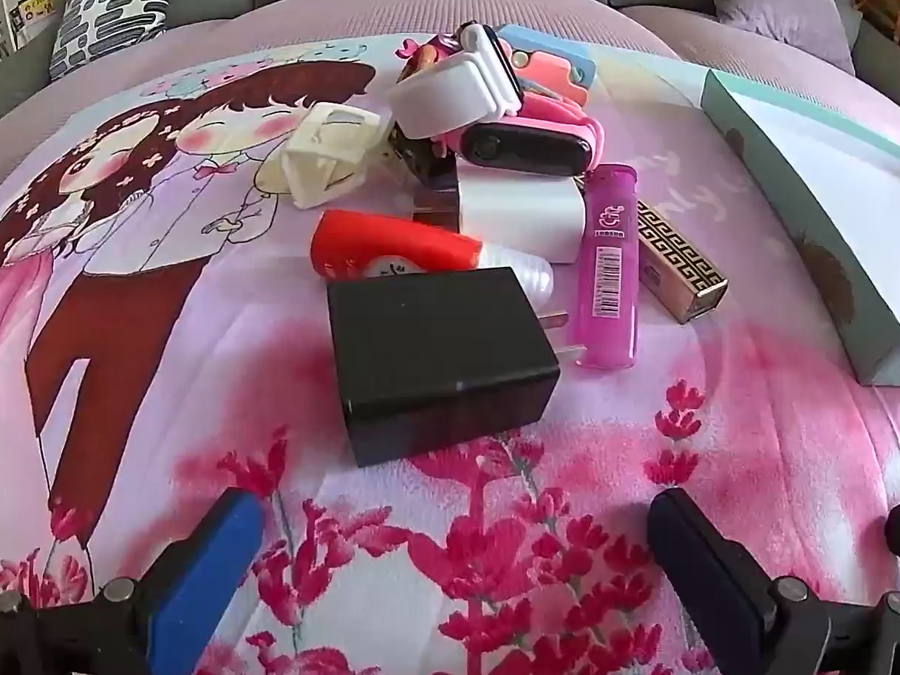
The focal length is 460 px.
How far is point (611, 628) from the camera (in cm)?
8.6
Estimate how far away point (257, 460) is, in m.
0.112
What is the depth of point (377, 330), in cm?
10.4
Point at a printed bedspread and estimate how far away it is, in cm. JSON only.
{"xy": [457, 630], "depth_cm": 8.7}
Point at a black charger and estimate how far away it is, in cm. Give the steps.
Pixel: (445, 359)
Endpoints: (337, 375), (554, 350)
Size in the image = sqrt((554 - 337)**2 + (375 - 350)**2) = 218 px
Physical size ~ 5.0 cm
Depth = focal length * physical size / size in the image = 460 * 5.0 / 218 = 10.6 cm
